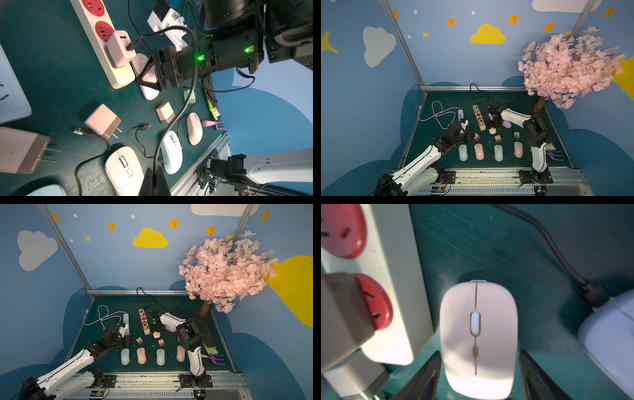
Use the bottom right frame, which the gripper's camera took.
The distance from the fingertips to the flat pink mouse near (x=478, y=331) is 3.8 cm.
